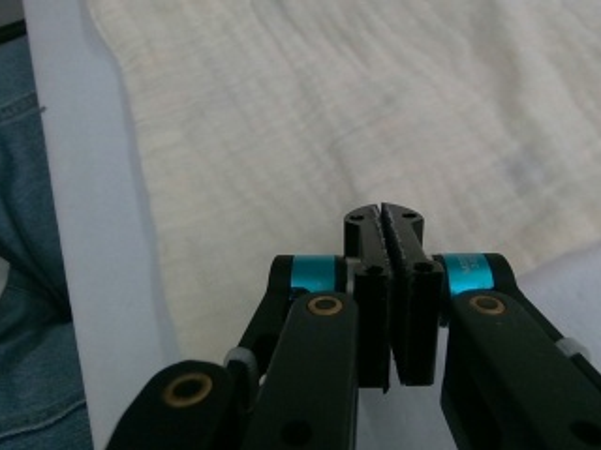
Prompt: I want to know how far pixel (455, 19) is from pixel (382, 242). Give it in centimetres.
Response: 11.3 cm

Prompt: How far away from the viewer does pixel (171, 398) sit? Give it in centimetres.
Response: 5.5 cm

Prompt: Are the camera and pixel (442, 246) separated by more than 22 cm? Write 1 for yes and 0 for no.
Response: 0

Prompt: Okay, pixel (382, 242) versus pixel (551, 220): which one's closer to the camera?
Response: pixel (382, 242)

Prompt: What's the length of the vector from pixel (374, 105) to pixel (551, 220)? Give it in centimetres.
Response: 6.8 cm

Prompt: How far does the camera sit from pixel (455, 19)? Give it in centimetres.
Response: 15.1 cm

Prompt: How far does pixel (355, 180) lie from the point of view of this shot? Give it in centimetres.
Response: 12.9 cm

